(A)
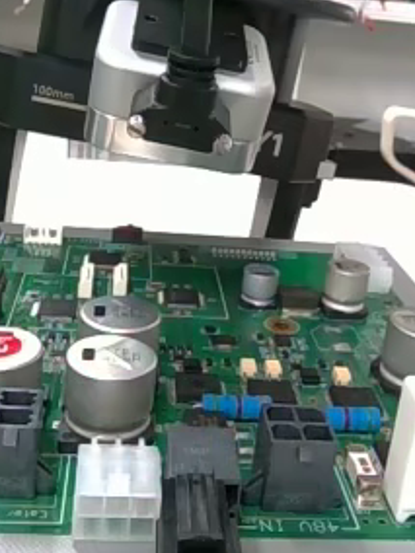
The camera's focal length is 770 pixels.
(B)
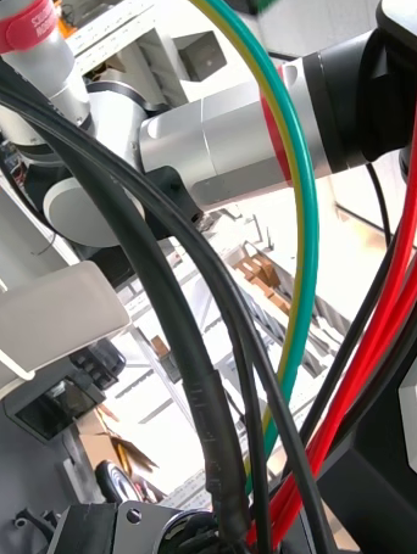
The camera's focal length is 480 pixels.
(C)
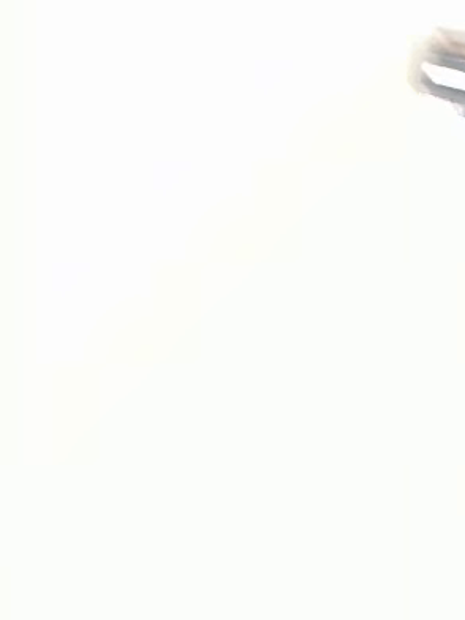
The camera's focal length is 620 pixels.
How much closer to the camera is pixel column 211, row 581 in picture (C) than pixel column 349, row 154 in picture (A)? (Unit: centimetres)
208.3
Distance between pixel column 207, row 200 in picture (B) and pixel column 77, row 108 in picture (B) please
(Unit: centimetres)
11.7
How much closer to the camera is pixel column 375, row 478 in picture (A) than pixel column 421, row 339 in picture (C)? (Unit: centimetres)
10.4
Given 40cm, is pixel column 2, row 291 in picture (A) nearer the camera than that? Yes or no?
yes
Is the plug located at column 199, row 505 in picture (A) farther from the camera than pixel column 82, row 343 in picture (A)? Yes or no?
no
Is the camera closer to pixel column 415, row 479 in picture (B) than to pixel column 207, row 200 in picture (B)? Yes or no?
yes
